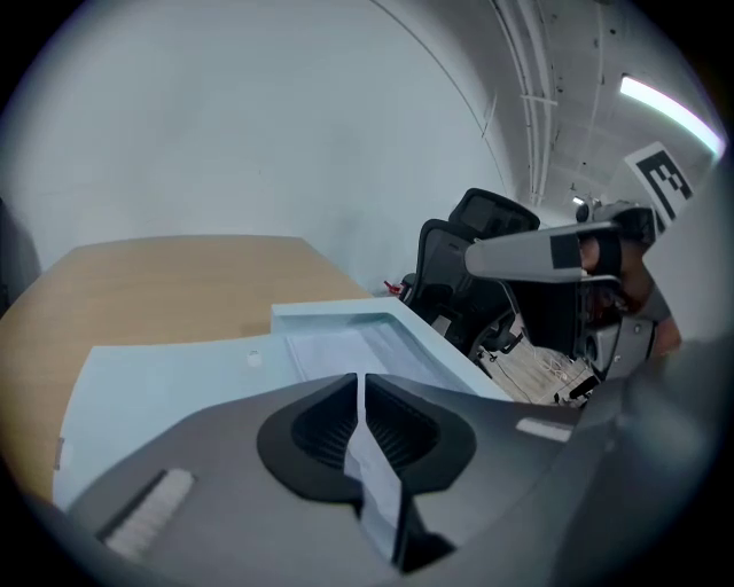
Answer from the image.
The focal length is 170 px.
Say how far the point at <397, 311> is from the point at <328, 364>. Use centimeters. ~15.5 cm
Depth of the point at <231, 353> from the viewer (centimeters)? ~20.2 cm
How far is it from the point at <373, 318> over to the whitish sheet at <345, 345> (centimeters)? ~7.1 cm
